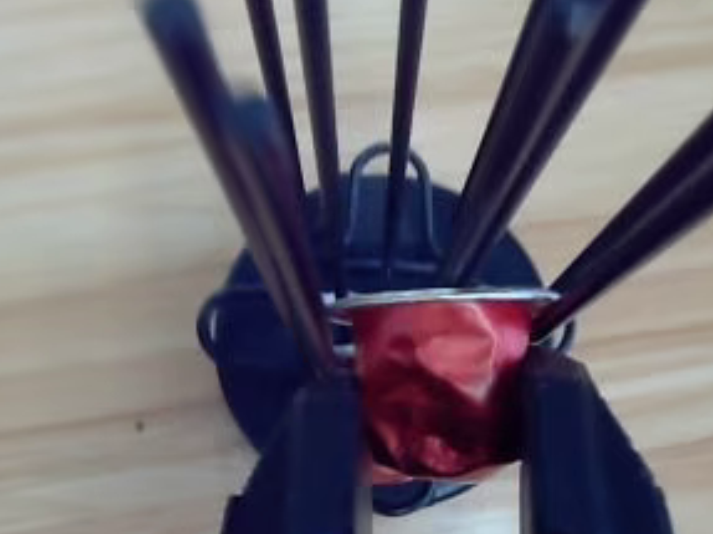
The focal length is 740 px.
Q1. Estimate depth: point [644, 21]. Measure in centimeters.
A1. ~28.2 cm.

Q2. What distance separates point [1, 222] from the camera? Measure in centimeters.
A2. ~25.9 cm.

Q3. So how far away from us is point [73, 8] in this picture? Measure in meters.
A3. ~0.280 m.

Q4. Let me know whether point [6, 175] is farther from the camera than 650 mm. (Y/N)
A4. N.

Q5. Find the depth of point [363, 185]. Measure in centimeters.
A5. ~25.3 cm.

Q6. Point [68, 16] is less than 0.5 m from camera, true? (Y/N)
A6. Y.

